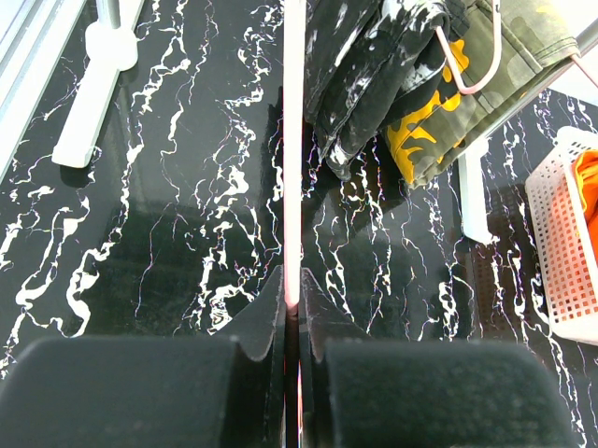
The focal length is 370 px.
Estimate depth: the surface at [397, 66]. 0.321 metres.
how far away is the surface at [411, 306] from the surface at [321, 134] 0.248 metres.
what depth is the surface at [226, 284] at 0.402 metres.
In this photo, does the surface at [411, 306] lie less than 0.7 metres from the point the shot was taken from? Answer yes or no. Yes.
